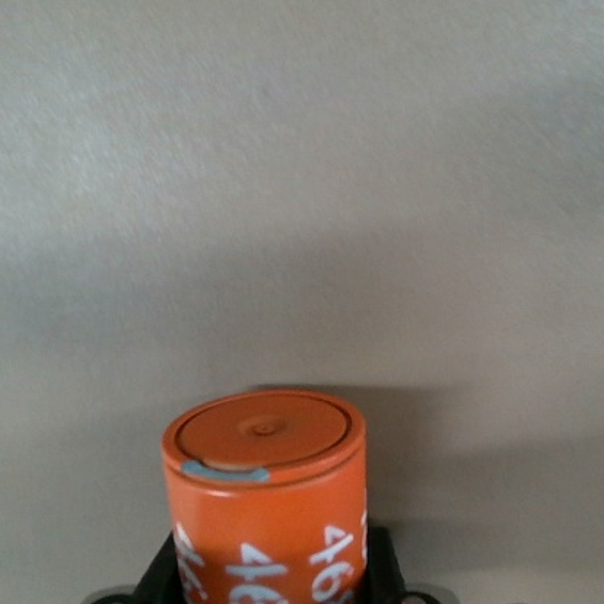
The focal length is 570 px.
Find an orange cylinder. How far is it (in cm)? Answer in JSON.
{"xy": [264, 464], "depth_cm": 10.9}
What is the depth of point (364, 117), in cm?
12.7
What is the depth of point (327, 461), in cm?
11.1
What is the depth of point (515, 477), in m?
0.149
